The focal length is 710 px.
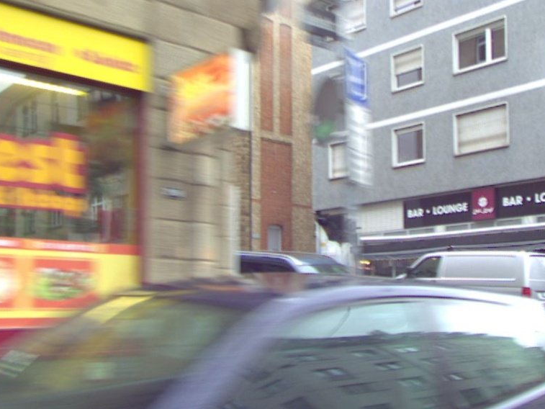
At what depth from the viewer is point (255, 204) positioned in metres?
34.1

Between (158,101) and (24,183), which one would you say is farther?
(158,101)

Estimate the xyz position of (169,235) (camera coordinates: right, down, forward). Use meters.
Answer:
(-1.04, 0.30, 7.18)

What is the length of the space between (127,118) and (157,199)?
0.97 metres

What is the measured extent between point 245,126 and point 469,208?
757 inches

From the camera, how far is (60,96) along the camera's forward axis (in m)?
10.3

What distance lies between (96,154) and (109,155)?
0.14m

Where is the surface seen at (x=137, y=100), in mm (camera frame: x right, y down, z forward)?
(-1396, -1025, 7463)

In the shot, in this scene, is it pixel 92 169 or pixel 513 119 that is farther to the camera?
pixel 513 119

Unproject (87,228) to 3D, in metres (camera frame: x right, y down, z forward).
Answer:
(-1.82, 0.23, 6.98)

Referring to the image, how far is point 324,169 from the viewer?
29506 millimetres

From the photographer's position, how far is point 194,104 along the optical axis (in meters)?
6.89

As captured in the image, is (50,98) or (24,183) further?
(50,98)

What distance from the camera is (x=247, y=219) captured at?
1320 inches

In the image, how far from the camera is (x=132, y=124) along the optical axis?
24.7 feet

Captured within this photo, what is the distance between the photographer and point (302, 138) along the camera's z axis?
36.5m

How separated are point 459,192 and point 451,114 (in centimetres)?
259

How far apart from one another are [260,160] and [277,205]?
2.26 metres

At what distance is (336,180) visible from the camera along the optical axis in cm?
2889

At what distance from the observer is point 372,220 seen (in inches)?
1087

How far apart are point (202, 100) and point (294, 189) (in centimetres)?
2897

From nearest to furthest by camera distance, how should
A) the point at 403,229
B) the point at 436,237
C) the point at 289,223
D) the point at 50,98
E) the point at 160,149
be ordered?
the point at 160,149 → the point at 50,98 → the point at 436,237 → the point at 403,229 → the point at 289,223

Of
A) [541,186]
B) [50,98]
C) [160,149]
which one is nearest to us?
[160,149]
